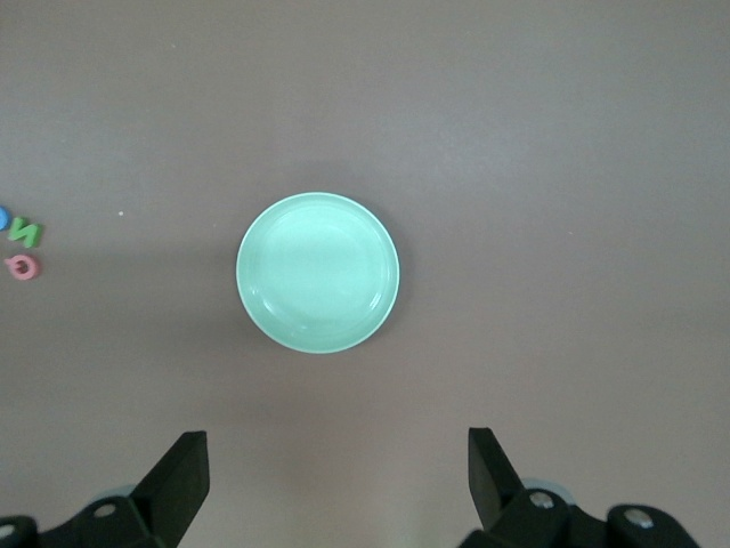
Of point x=675, y=530 and point x=395, y=146, which lies nearer to the camera?
point x=675, y=530
How far off is point x=295, y=293 from whoever took this picture?
560 millimetres
Is point x=338, y=371 more than 300 millimetres from where the picture was taken?
yes
